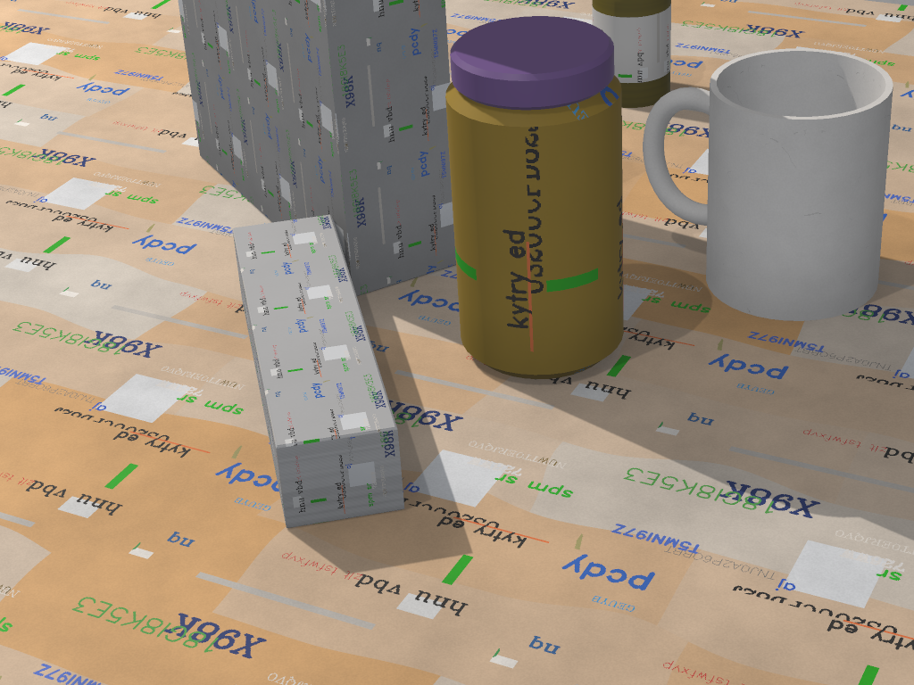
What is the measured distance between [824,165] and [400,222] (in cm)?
19.6

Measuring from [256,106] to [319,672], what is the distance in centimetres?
35.0

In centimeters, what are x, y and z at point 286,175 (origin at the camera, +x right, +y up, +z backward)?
(-8.2, 8.1, -86.1)

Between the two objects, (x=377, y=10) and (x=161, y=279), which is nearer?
(x=377, y=10)

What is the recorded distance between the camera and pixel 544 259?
0.725m

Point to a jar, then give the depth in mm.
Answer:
[536, 194], 710 mm

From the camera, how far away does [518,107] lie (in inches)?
27.35

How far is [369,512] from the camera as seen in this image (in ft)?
2.244

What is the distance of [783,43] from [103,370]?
488mm

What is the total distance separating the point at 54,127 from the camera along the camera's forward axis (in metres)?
1.020

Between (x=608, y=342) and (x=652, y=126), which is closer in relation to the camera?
(x=608, y=342)

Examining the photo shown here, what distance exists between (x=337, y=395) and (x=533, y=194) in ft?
0.368

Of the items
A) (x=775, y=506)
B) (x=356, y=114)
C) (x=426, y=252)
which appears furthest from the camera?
(x=426, y=252)

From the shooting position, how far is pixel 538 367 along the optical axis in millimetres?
752

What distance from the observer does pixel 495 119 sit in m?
0.699

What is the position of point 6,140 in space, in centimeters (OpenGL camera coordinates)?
(-25.4, 11.4, -100.8)

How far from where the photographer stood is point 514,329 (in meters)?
0.745

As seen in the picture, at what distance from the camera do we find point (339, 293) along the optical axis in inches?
29.80
